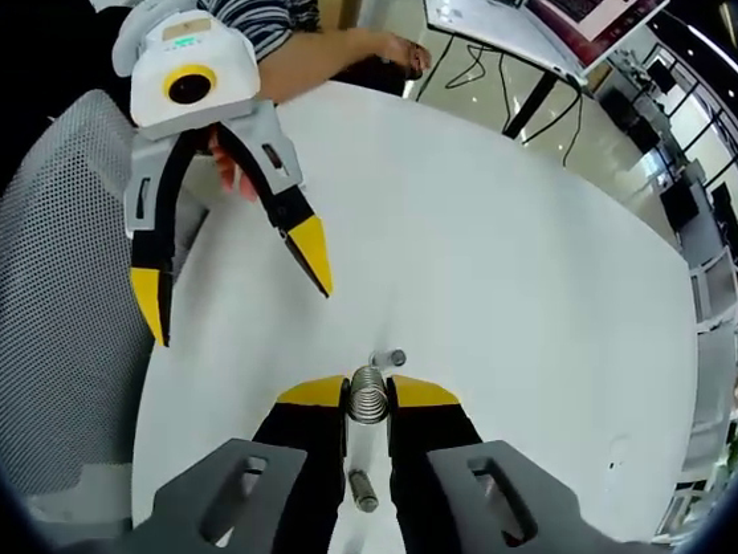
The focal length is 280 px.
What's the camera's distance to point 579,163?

63.3 inches

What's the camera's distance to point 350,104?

13.0 inches

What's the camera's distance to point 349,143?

11.9 inches

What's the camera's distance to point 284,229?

6.0 inches

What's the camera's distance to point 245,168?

6.3 inches

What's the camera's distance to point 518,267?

11.3 inches

